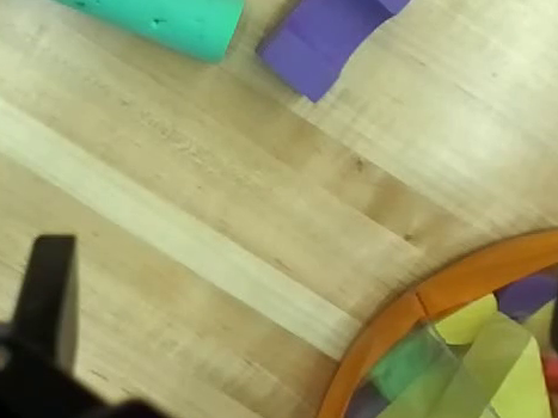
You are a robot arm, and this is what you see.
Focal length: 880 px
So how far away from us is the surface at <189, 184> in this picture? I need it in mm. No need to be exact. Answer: 484
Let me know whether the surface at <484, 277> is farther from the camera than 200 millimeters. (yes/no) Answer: yes
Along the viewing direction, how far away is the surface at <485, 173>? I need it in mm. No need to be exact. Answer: 500
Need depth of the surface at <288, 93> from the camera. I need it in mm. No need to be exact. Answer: 480
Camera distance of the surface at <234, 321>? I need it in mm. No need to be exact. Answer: 502
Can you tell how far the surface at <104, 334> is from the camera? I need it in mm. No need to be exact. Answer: 497
